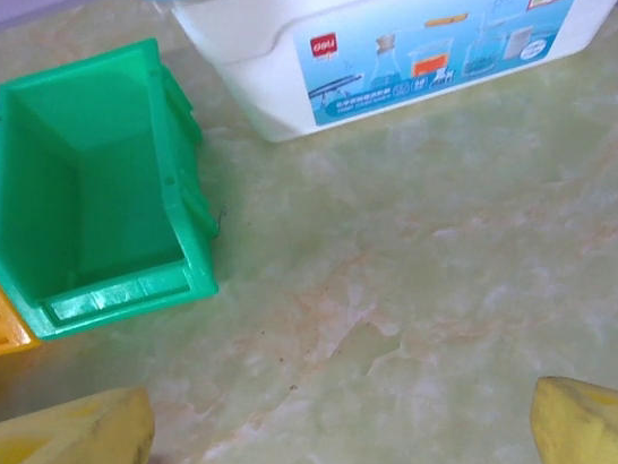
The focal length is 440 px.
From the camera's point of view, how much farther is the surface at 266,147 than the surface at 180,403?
0.067 metres

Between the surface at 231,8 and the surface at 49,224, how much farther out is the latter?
0.098 metres

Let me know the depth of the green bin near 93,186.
0.370 metres

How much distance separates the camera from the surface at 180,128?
0.326 metres

